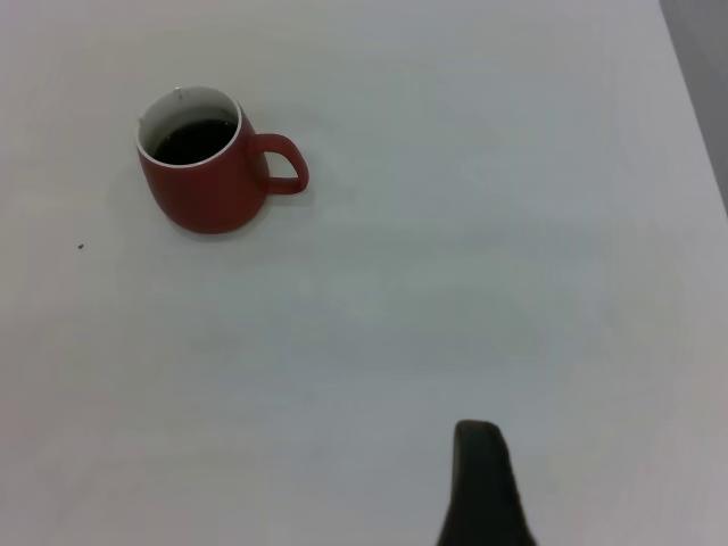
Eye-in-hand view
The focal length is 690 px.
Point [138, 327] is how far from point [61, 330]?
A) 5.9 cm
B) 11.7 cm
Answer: A
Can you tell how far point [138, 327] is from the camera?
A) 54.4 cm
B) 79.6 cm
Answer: A
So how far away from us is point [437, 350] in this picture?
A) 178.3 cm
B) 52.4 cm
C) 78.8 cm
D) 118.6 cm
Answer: B
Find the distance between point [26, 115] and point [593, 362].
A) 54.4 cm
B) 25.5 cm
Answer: A
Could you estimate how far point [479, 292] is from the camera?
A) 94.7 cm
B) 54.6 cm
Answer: B
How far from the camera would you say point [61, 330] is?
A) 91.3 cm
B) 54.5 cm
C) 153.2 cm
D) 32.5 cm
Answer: B
